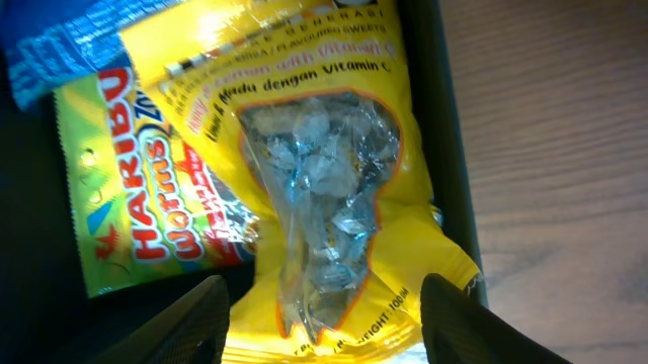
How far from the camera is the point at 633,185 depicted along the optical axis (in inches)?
6.87

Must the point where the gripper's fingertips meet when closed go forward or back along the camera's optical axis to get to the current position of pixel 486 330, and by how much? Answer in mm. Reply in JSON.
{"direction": "back", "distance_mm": 29}

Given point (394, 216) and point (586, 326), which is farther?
point (586, 326)

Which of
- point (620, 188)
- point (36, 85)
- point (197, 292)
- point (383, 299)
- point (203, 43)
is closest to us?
point (197, 292)

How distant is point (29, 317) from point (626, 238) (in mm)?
305

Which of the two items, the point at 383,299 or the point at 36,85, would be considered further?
the point at 36,85

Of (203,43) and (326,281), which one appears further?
(203,43)

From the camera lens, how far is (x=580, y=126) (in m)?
0.172

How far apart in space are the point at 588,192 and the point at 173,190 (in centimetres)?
22.1

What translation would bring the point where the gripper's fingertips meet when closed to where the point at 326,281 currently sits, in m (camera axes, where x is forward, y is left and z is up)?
(0.012, -0.002, 0.002)

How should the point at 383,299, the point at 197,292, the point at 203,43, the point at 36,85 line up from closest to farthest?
the point at 197,292 < the point at 383,299 < the point at 203,43 < the point at 36,85

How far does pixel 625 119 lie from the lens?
6.67 inches

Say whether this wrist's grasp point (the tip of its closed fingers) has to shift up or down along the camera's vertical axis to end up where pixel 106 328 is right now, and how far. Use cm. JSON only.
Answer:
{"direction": "down", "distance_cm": 3.9}

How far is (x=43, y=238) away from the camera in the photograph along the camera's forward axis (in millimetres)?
162

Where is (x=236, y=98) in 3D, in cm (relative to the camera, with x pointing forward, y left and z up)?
(11.9, 3.1, 3.0)

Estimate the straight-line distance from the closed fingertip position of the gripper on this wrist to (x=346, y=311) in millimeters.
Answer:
13

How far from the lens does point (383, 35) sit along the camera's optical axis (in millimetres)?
116

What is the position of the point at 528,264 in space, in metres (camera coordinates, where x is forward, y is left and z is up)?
(0.186, -0.118, -0.048)

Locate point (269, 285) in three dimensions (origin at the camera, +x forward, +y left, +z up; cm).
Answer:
(11.3, 1.8, -3.6)

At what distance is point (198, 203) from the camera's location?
168 mm

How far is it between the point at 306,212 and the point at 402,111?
4.7 cm

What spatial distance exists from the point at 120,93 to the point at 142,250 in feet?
0.281

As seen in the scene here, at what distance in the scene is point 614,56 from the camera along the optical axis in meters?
0.165

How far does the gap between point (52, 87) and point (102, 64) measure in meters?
0.032

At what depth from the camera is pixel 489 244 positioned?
18.5 centimetres

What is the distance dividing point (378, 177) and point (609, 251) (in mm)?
164

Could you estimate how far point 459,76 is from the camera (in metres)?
0.172
